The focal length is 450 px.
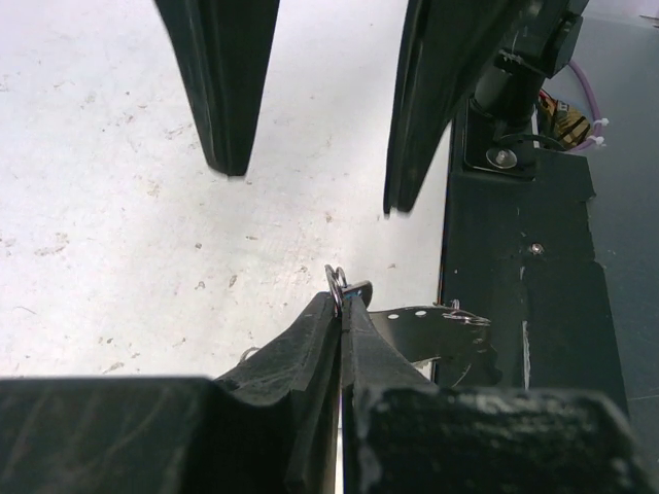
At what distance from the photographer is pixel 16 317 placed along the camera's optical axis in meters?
0.324

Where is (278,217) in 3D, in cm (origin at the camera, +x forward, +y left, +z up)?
(38.3, 4.3, 2.5)

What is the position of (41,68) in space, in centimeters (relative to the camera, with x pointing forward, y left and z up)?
(49.5, 30.8, 19.2)

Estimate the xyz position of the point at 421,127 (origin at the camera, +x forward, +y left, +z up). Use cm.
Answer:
(10.7, -2.2, 2.9)

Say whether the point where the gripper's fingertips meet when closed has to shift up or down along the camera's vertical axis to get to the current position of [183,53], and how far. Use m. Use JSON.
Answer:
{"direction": "up", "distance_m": 0.066}

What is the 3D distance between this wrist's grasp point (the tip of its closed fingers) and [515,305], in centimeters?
23.7

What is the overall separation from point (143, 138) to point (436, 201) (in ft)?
0.928

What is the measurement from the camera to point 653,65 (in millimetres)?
547

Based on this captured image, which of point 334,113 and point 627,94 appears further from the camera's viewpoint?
point 627,94

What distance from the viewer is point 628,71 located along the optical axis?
53.6 centimetres

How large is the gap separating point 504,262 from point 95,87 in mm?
443

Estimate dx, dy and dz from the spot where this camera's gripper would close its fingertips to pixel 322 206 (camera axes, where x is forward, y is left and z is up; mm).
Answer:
(243, 9, 54)

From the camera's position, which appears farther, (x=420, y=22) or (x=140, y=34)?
(x=140, y=34)

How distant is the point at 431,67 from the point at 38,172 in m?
0.416

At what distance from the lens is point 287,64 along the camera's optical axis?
51.6 cm

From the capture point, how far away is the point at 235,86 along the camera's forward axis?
0.120 m

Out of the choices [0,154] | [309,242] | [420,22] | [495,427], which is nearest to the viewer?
[495,427]

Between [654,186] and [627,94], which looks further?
[627,94]

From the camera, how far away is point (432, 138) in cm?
10.9

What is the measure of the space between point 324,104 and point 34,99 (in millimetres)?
292

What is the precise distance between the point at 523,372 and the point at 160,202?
0.320 m

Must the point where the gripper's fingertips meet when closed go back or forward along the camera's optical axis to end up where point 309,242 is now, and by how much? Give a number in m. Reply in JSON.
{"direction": "forward", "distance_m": 0.219}

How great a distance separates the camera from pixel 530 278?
35.2cm

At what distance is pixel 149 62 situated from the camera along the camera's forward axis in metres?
0.509

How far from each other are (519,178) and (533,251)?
0.085 m

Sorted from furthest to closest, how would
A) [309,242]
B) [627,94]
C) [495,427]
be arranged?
[627,94] > [309,242] > [495,427]

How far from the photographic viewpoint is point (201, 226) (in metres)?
0.375
